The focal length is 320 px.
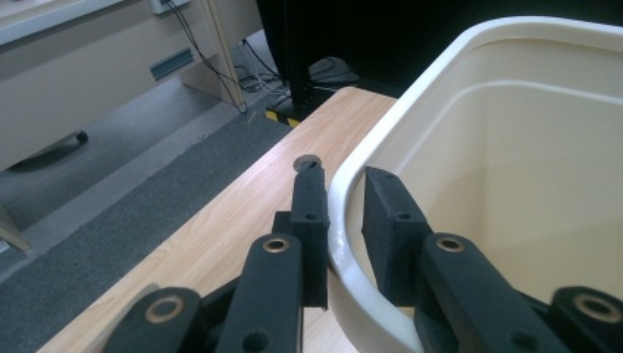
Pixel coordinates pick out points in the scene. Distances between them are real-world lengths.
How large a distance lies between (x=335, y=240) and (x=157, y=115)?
1965mm

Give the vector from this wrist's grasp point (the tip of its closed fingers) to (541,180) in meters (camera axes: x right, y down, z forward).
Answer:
(0.138, -0.005, 0.090)

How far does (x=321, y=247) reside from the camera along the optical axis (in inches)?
3.02

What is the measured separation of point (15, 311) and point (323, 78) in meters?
1.619

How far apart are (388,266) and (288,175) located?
465 mm

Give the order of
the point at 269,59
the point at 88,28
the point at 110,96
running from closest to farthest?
the point at 88,28, the point at 110,96, the point at 269,59

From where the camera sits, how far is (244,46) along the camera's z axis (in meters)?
1.876

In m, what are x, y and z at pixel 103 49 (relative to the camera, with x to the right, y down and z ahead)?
(-0.780, -0.474, 1.181)

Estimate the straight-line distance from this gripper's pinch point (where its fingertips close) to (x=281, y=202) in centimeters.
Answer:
39.0

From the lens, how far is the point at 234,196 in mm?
521

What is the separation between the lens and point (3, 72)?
100.3cm

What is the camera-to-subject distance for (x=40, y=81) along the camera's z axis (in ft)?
3.544

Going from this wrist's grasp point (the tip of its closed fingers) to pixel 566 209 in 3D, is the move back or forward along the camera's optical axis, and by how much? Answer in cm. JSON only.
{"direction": "forward", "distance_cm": 9.0}

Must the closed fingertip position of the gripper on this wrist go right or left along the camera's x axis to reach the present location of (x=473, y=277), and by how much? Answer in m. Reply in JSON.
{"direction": "right", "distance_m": 0.020}

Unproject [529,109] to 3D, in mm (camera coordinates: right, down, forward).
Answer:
(126, -39, 184)

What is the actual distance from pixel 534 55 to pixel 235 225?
0.411 m

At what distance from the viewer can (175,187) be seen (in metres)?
1.386

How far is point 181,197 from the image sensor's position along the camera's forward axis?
1.341 meters

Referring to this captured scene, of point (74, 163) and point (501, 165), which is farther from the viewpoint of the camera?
point (74, 163)

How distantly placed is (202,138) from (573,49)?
1610 millimetres

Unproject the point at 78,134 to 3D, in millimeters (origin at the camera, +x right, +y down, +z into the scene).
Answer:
(-1260, -224, 1705)

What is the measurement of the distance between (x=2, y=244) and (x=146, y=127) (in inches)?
31.60

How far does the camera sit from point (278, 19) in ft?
4.531

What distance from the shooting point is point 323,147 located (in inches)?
22.79

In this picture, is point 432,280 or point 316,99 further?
point 316,99

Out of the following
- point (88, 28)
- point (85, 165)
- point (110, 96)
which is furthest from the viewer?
point (85, 165)

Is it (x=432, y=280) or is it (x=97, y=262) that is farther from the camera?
(x=97, y=262)
